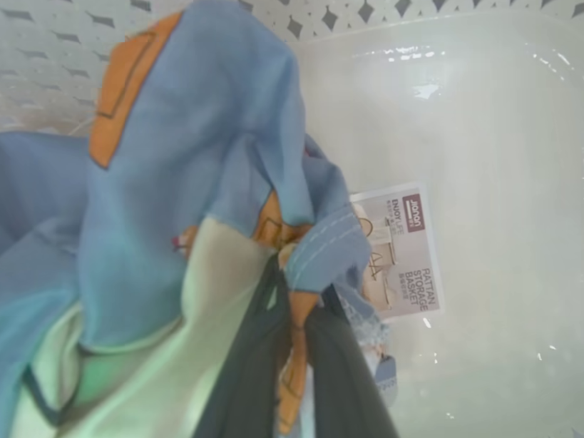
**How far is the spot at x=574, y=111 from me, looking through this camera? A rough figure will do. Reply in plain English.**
From the viewpoint of this photo, the spot at x=574, y=111 is 0.13m away.

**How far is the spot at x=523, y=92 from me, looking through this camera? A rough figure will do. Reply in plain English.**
From the viewpoint of this photo, the spot at x=523, y=92 is 0.14m away.

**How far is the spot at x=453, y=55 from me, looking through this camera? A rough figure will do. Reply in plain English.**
From the viewpoint of this photo, the spot at x=453, y=55 is 0.15m away.

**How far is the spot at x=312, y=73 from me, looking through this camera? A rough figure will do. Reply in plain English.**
From the viewpoint of this photo, the spot at x=312, y=73 is 0.15m away.

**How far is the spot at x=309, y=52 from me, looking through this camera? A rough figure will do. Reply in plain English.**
From the viewpoint of this photo, the spot at x=309, y=52 is 0.14m away.

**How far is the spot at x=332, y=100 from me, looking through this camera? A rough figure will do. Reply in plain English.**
From the viewpoint of this photo, the spot at x=332, y=100 is 0.16m away.

